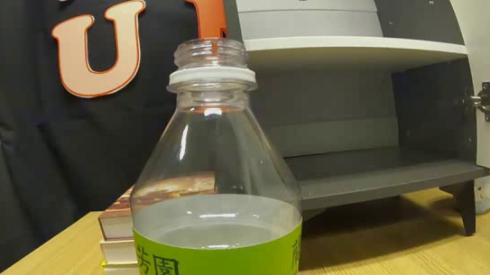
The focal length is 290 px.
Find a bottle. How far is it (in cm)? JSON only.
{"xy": [216, 230], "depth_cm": 8.4}
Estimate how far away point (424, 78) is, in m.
0.417
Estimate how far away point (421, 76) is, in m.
0.425
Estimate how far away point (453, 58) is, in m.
0.304
